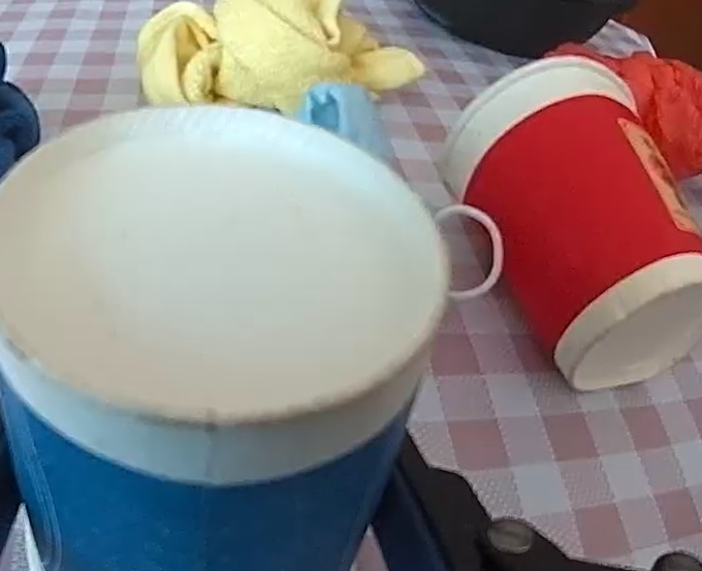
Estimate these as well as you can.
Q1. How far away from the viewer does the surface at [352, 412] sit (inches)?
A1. 2.4 inches

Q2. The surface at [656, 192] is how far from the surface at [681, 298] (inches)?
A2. 1.1 inches

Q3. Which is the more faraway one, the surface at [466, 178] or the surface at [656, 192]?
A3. the surface at [466, 178]

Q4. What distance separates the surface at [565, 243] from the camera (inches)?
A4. 6.2 inches

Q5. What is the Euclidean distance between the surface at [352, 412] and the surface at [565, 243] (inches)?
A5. 4.5 inches

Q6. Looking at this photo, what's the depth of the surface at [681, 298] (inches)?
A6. 5.8 inches

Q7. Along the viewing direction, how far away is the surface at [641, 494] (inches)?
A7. 6.0 inches

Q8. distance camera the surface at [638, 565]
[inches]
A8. 5.4 inches

